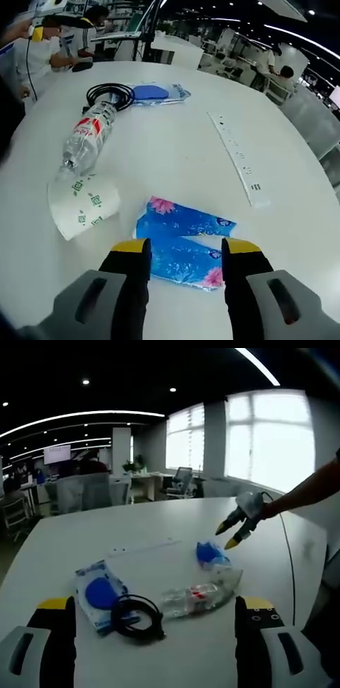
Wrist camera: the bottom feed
Question: Need the closer of point 92,438 and point 213,463 to the camera.
Answer: point 213,463

Question: Is point 157,484 nearer the camera than point 234,443, or is it the reverse?
Answer: point 234,443

Question: Which is farther away in this picture, point 246,454 or point 83,536?
Answer: point 246,454

Question: Where along the depth axis is point 269,450, counting from the camera?
Answer: 172 centimeters

Question: How long would a straight line from point 83,536 to point 246,454 be?
Answer: 254 centimeters

Question: Please estimate how far point 213,463 lies from point 269,450.
Answer: 123 centimeters

